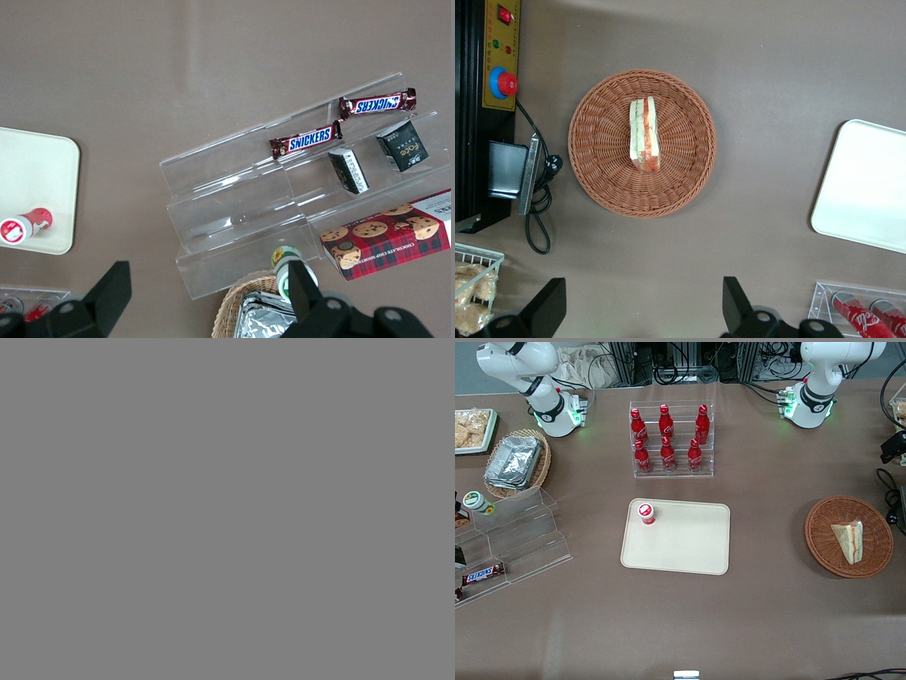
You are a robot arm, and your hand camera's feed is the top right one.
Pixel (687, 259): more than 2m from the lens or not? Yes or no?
no
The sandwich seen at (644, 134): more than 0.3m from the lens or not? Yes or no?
yes
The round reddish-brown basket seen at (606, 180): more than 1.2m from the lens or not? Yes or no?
no
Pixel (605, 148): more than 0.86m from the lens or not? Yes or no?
no
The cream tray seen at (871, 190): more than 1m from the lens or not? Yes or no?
no
